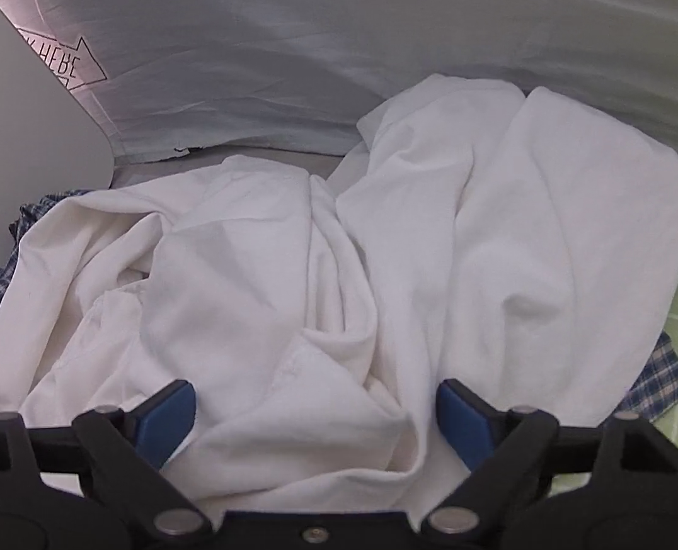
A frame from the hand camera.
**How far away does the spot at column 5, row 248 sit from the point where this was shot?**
34.1 cm

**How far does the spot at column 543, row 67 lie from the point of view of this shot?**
20.2 cm

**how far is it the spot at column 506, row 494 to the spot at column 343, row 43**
25.4 cm

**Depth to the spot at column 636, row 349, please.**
17.1 cm

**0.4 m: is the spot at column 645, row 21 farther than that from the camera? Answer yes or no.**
no

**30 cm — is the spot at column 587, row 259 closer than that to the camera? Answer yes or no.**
yes

